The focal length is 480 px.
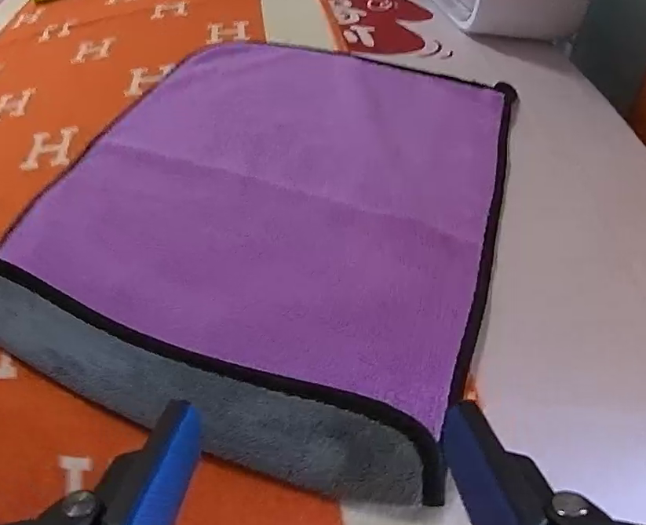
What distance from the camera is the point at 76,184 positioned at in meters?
0.30

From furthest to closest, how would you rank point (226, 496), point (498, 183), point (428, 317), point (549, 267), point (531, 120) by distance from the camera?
point (531, 120)
point (498, 183)
point (549, 267)
point (428, 317)
point (226, 496)

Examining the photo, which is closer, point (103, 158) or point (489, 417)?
point (489, 417)

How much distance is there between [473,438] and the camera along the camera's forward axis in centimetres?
9.5

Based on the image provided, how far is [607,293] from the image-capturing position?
259mm

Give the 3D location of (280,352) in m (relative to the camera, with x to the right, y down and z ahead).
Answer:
(-0.020, 0.043, 0.225)

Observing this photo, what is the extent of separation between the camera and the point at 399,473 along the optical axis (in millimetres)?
177

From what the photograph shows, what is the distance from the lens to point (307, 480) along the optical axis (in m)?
0.18

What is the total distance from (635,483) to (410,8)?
20.54 inches

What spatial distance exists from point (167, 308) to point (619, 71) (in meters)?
0.51

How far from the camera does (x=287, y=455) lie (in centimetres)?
18.7

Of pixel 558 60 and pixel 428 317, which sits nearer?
pixel 428 317

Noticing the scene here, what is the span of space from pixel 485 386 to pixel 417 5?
473mm

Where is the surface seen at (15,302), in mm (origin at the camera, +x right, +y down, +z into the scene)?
(-169, 20, 224)

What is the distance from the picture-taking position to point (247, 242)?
267 mm

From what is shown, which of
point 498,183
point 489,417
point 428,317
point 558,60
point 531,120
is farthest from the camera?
point 558,60

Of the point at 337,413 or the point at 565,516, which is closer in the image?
the point at 565,516

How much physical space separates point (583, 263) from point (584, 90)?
0.25 metres

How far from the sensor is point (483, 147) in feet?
1.08

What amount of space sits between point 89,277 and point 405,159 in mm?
213

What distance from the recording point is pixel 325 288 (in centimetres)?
24.9

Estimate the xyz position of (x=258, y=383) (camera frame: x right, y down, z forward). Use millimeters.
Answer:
(-29, 53, 207)

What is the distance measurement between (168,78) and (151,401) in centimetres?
29.0
